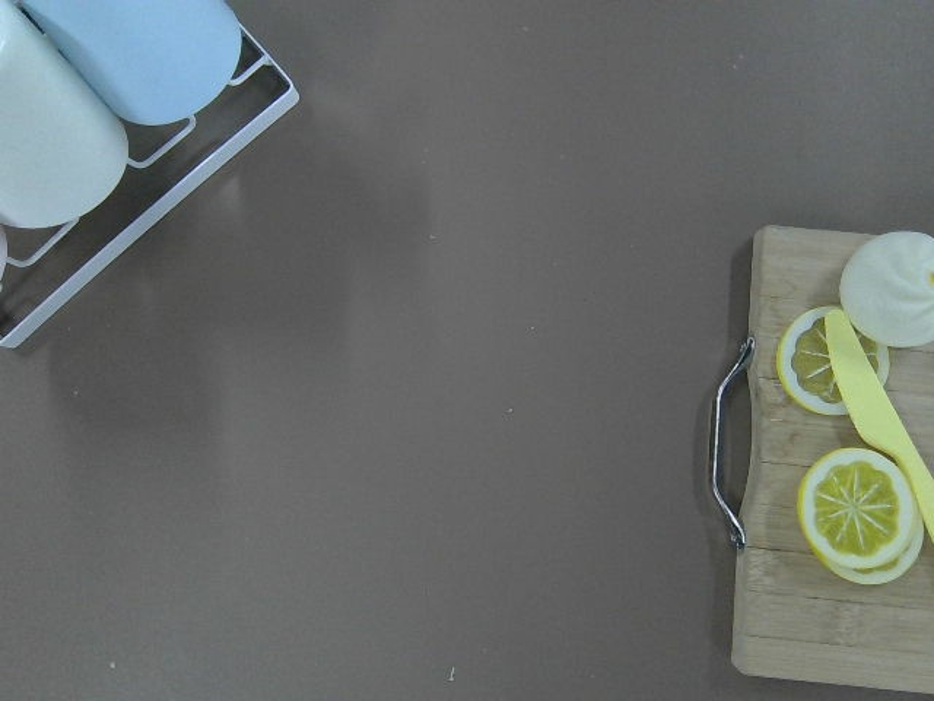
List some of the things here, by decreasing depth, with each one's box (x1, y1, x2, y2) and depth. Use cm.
1. white metal rack: [0, 28, 299, 348]; 38.8 cm
2. yellow lemon slice: [776, 307, 889, 415]; 35.7 cm
3. yellow plastic knife: [825, 310, 934, 540]; 34.9 cm
4. wooden cutting board: [733, 226, 934, 694]; 34.7 cm
5. yellow lemon slice: [823, 518, 925, 586]; 33.7 cm
6. yellow lemon slice: [797, 448, 919, 570]; 33.7 cm
7. white cup: [0, 0, 128, 228]; 28.8 cm
8. blue cup: [22, 0, 242, 126]; 28.5 cm

